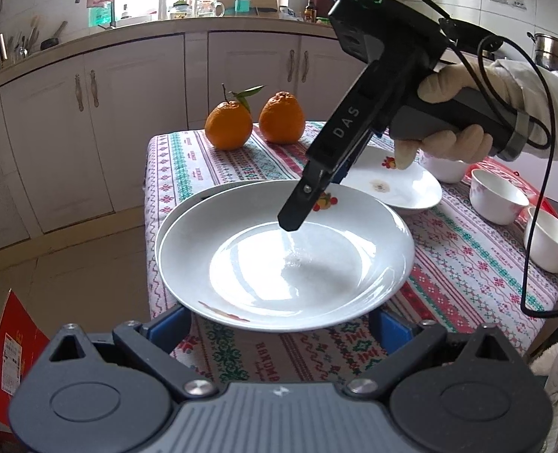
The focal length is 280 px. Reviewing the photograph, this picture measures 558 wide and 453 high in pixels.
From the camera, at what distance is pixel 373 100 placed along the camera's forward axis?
145 millimetres

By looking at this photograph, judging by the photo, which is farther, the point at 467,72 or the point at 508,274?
the point at 508,274

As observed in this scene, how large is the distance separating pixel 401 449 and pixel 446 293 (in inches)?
9.10

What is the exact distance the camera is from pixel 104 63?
0.707 m

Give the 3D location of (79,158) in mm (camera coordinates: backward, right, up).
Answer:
(-854, -770, 273)

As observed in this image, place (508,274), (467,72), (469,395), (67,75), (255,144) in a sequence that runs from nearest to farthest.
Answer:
(469,395), (467,72), (508,274), (255,144), (67,75)

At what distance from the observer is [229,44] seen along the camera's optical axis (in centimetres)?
87.6

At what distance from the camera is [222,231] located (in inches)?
8.19

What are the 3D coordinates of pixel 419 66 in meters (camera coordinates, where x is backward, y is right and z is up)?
(-0.158, 0.100, 0.117)

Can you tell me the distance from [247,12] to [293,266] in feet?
4.520

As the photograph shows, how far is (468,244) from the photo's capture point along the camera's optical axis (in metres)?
0.288

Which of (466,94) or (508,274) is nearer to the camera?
(466,94)

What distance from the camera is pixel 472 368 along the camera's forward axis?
5.6 cm

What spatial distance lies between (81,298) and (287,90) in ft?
3.854

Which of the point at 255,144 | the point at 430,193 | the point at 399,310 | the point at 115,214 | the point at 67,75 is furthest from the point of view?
the point at 115,214

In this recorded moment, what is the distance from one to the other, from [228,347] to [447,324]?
0.593 ft

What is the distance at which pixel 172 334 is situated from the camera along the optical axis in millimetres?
110

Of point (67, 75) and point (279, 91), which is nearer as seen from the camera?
point (67, 75)

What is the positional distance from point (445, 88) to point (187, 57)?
3.185ft

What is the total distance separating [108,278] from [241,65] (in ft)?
3.177

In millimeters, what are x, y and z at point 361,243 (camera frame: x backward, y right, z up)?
(-201, 62, -12)

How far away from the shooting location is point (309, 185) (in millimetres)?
178

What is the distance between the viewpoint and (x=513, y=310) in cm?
20.3
